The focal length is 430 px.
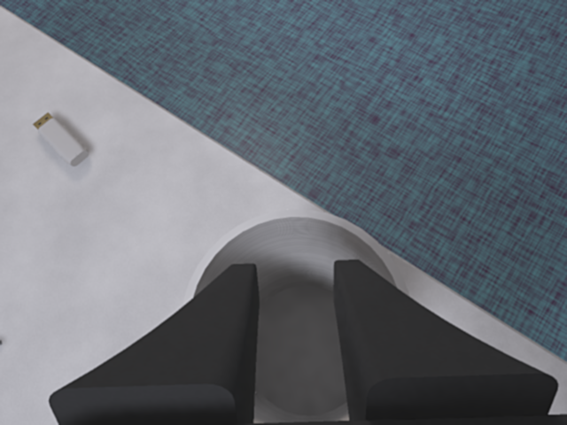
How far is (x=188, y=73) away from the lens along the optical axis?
1118 mm

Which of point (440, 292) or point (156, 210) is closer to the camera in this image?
point (440, 292)

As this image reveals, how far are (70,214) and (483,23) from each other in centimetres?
114.6

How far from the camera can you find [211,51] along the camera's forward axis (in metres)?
1.139

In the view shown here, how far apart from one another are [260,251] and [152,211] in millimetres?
135

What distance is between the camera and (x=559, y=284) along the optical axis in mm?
838

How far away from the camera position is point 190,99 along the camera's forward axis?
1.085 m

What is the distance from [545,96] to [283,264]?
1.042m

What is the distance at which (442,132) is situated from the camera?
0.987 metres

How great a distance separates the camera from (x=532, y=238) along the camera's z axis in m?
0.877

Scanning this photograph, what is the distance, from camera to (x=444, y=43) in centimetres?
108.3

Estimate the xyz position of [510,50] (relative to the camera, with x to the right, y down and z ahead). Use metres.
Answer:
(0.560, -0.399, 1.057)

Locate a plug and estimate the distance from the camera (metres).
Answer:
(61, 140), 0.305 metres

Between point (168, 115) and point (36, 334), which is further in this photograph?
point (168, 115)

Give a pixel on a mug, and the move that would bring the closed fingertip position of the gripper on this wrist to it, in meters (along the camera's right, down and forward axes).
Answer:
[296,306], offset (0.005, 0.038, 0.146)

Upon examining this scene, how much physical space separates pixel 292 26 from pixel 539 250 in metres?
0.808

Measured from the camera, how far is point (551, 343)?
0.799m

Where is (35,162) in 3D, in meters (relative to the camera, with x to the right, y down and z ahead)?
(-0.179, -0.036, 0.311)

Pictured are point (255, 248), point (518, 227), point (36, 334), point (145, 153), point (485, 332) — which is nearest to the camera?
point (255, 248)
